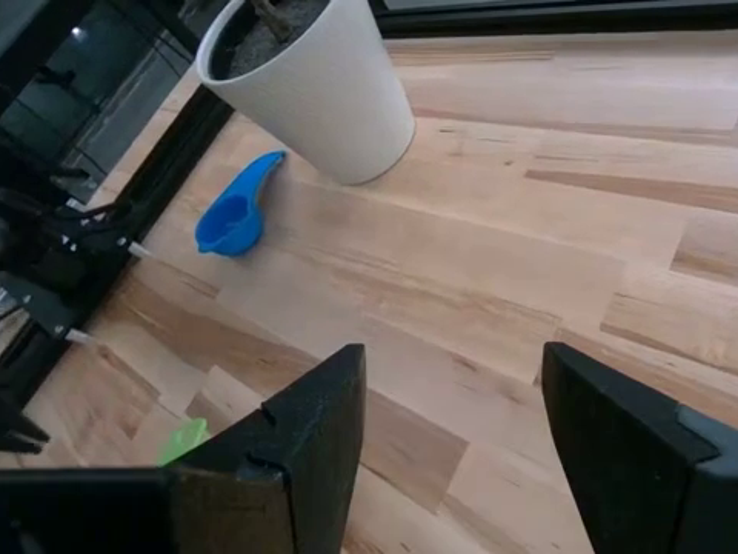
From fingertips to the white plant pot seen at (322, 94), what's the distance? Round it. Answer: 11 in.
